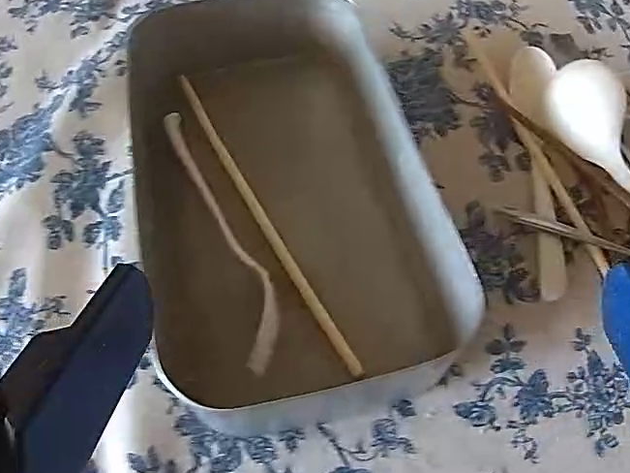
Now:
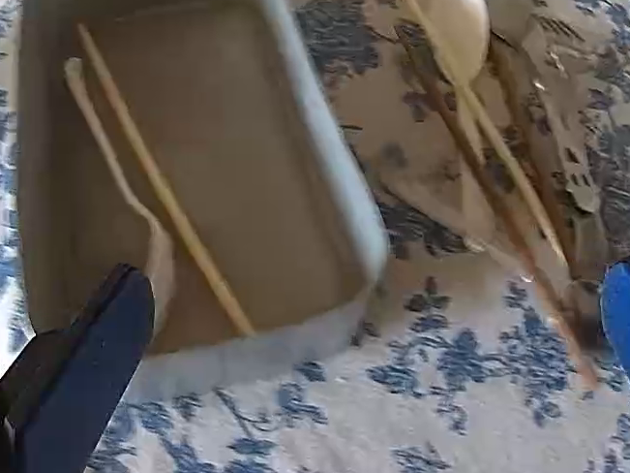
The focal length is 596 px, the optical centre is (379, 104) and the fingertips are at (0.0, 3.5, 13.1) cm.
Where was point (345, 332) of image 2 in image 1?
[435, 374]
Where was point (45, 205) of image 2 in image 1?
[155, 256]
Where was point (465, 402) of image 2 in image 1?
[537, 434]
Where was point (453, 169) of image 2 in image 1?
[528, 225]
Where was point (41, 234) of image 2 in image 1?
[159, 284]
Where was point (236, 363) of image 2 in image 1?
[338, 402]
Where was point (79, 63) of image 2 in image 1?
[179, 117]
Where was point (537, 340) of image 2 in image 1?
[598, 380]
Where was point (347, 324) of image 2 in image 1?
[440, 366]
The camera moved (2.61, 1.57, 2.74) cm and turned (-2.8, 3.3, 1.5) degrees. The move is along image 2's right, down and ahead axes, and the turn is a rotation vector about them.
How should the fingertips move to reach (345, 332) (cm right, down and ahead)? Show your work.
Same point in image 1: (435, 374)
Lens distortion: too large to triangulate
Depth ~ 19.7 cm
Right of the camera ~ -1.2 cm
Down from the camera ~ 8.0 cm
Offset = (right, down, depth) - fingertips = (-1.2, 8.0, 19.7) - (0.0, 3.5, 13.1) = (-1.2, 4.5, 6.6) cm
Between the fingers? no
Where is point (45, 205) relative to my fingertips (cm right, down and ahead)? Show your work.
Same point in image 1: (155, 256)
Lens distortion: too large to triangulate
Depth ~ 20.9 cm
Right of the camera ~ -13.4 cm
Down from the camera ~ 4.1 cm
Offset = (right, down, depth) - fingertips = (-13.4, 4.1, 20.9) - (0.0, 3.5, 13.1) = (-13.4, 0.6, 7.8) cm
Between the fingers? no
